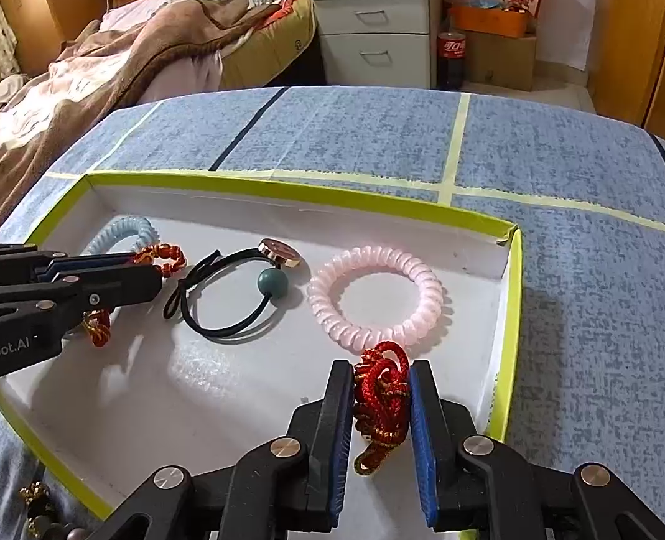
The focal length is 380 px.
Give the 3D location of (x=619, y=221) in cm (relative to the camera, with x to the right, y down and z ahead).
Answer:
(15.2, -2.8, 16.2)

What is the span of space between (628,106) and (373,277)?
1.021 meters

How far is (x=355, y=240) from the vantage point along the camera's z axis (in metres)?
0.173

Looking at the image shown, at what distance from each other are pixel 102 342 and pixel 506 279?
7.25 inches

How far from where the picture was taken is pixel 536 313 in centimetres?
14.3

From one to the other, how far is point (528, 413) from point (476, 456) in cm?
6.5

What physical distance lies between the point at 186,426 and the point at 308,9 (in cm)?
132.9

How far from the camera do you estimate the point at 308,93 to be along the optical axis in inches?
11.70

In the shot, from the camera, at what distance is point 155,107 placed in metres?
0.360

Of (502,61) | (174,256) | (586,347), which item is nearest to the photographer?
(586,347)

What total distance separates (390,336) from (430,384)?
0.043 m

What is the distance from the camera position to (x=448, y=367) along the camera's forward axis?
135 mm

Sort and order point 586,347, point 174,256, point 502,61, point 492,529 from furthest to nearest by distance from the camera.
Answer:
1. point 502,61
2. point 174,256
3. point 586,347
4. point 492,529

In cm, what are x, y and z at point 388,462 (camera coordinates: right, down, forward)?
(1.8, 6.5, 11.7)

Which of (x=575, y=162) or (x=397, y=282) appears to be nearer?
(x=397, y=282)

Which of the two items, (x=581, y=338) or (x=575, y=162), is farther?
(x=575, y=162)

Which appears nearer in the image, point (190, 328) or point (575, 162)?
point (190, 328)

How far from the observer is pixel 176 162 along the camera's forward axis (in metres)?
0.270

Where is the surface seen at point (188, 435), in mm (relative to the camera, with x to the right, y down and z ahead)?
(-59, 65, 135)

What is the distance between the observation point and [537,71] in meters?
1.312

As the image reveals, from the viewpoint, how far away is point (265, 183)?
175mm

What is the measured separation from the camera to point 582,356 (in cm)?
12.5

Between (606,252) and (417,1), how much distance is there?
1153 millimetres
